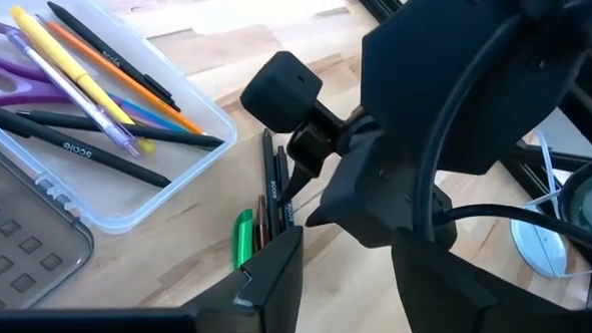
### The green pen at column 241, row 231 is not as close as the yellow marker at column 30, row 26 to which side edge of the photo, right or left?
left

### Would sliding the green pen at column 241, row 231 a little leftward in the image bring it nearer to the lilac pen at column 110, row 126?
yes

